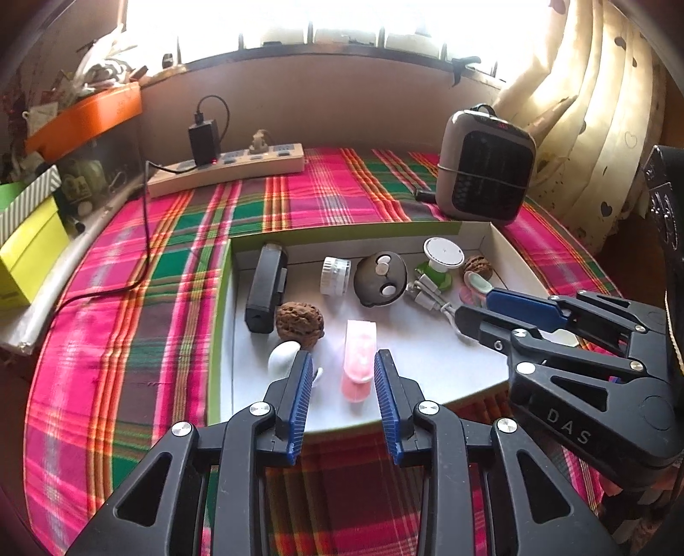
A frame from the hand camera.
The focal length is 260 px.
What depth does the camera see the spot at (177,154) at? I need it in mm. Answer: 437mm
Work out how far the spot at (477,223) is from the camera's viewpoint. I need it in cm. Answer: 22.4cm
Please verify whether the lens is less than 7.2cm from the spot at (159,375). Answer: no
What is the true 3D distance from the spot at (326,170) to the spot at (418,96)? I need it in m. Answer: 0.287m
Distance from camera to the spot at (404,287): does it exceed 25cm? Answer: no
